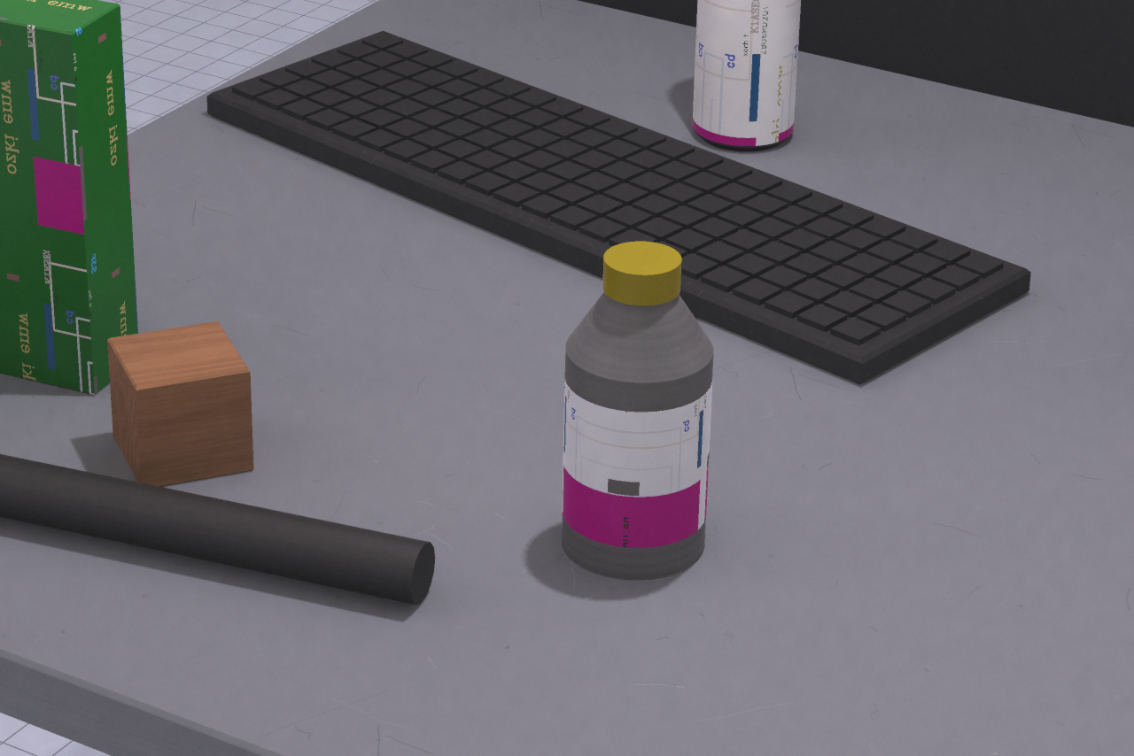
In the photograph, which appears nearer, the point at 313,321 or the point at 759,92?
the point at 313,321

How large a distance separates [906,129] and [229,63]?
212.3 centimetres

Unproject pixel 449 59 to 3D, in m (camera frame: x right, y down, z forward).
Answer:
(-0.063, -0.172, 1.615)

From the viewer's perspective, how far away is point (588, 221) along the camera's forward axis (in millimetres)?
1439

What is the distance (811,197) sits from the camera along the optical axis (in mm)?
1465

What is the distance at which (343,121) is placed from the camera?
5.053ft

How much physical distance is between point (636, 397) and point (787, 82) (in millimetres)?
440

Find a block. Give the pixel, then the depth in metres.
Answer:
(181, 404), 1.224 metres

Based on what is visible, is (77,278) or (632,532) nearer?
(632,532)

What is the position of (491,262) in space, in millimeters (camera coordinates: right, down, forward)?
(-36, -55, 1433)

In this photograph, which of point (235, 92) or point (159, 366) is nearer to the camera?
point (159, 366)

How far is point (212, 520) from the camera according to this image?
3.842 feet

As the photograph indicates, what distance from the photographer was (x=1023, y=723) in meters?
1.098

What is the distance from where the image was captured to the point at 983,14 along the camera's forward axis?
1.612 meters

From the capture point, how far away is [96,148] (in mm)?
1264

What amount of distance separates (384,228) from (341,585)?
1.119 feet

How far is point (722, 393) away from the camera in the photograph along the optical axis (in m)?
1.320

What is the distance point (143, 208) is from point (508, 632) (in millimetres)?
424

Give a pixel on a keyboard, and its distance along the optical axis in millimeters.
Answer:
(626,188), 1471 millimeters
